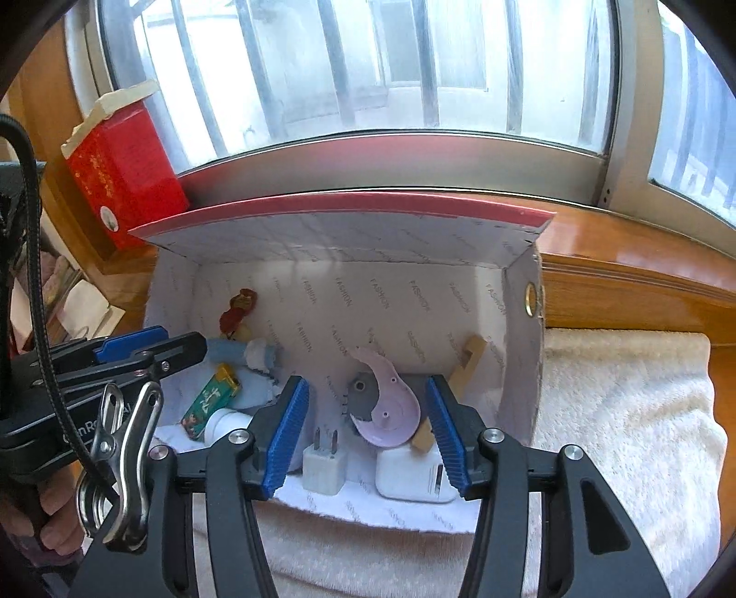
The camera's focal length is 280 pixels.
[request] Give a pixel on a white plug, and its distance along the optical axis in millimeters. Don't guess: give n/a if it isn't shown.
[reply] (324, 469), 159 mm
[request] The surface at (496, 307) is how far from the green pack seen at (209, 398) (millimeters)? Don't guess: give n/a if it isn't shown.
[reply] 221 mm
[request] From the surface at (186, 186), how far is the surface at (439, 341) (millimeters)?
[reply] 413 mm
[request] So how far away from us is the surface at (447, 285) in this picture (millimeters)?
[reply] 189 mm
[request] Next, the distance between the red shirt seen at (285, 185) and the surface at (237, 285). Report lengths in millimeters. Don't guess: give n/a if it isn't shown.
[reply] n/a
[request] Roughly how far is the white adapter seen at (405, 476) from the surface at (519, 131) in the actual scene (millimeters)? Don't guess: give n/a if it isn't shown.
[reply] 422 mm
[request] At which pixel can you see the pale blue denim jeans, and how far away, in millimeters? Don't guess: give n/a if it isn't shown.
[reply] n/a
